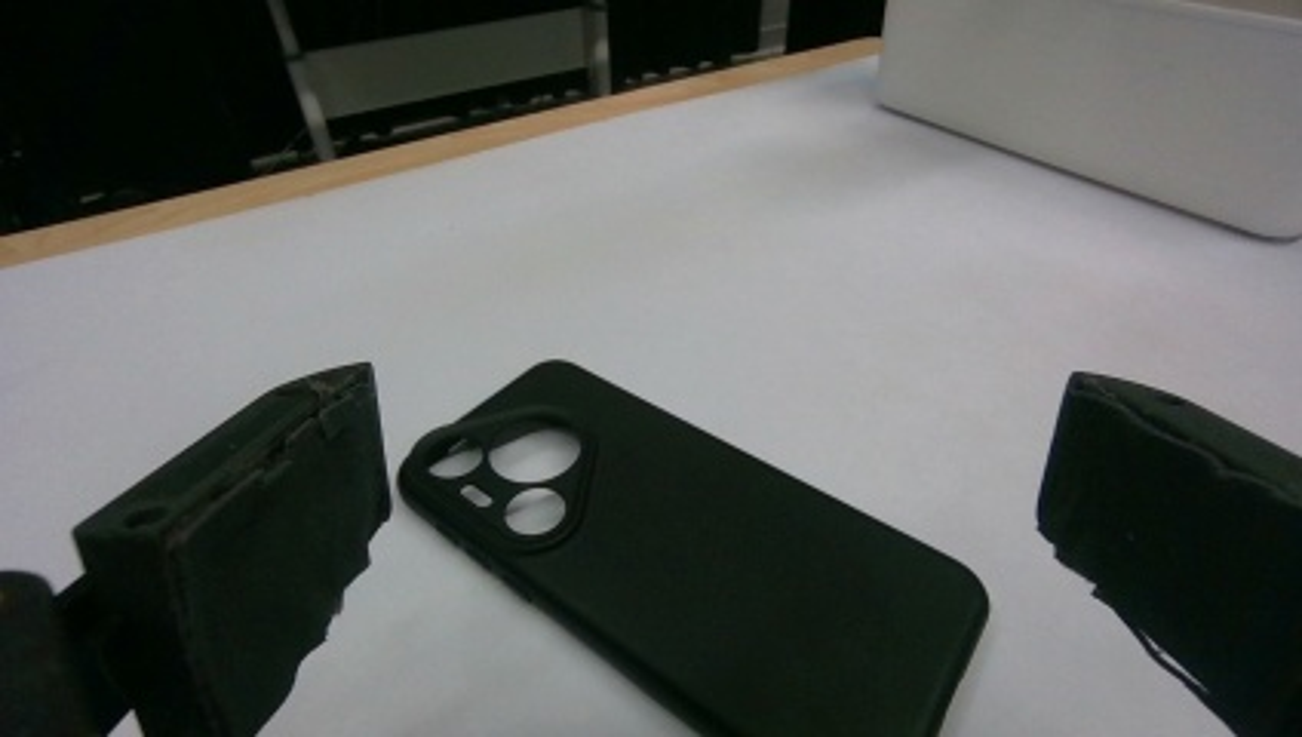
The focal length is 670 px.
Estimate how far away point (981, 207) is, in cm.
35.9
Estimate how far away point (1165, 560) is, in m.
0.074
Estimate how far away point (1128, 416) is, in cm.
7.8
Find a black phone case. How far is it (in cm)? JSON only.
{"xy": [787, 621], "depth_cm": 16.6}
